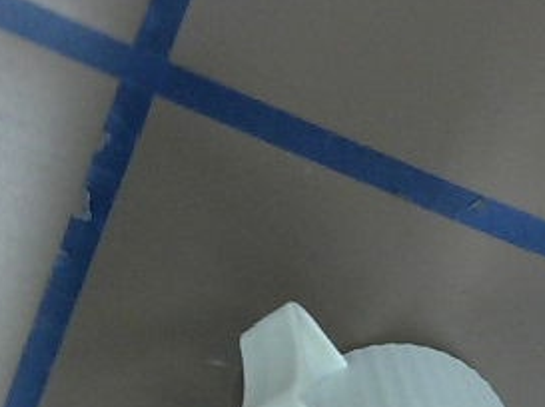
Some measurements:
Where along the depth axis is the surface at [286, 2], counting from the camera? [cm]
About 25.3 centimeters.
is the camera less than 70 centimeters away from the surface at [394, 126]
Yes.
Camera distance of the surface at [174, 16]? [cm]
I'd estimate 25.3 centimeters.
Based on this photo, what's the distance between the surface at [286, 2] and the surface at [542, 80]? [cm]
They're about 7.4 centimeters apart.
